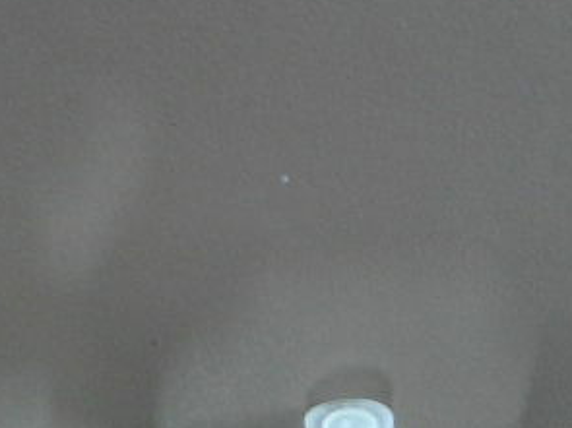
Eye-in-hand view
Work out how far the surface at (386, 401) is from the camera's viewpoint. 169 mm
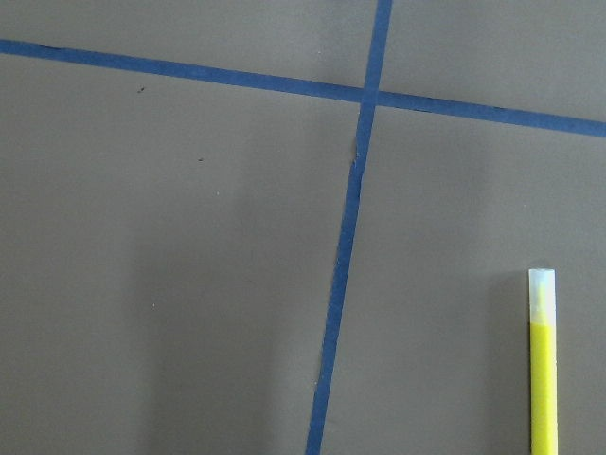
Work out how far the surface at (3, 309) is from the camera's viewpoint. 314 mm
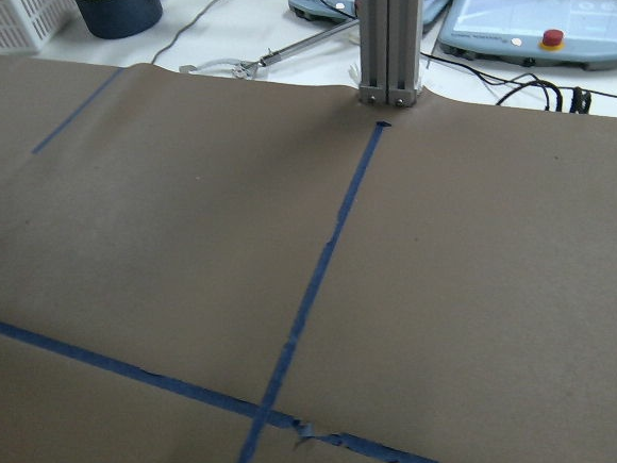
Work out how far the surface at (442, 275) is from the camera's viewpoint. 418 mm
